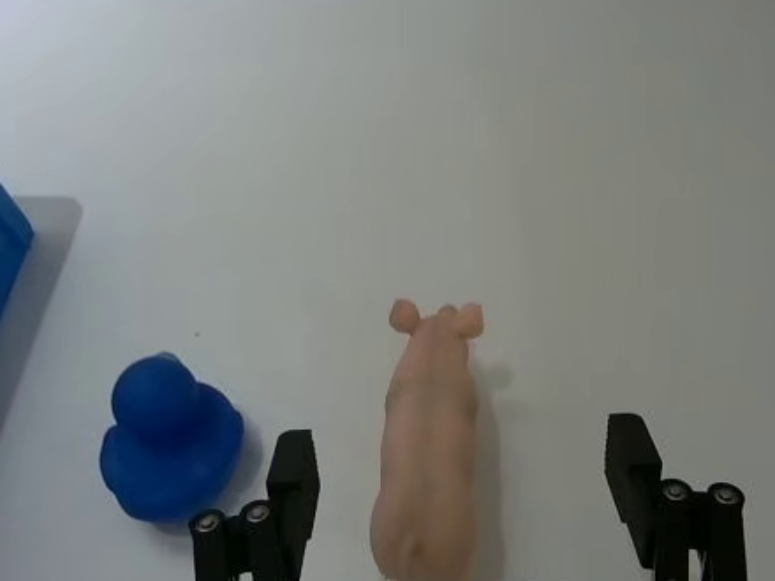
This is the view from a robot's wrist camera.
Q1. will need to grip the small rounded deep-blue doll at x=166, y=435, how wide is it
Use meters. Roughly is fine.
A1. 0.04 meters, roughly.

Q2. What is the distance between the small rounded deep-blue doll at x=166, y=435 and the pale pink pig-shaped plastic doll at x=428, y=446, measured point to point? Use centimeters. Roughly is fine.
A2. Around 9 centimeters, point to point.

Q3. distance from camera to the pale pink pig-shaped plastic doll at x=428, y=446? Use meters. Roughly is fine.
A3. The camera is 0.21 meters from the pale pink pig-shaped plastic doll at x=428, y=446.

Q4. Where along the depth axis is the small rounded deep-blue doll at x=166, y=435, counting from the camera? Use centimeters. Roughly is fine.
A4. Looks like 22 centimeters.

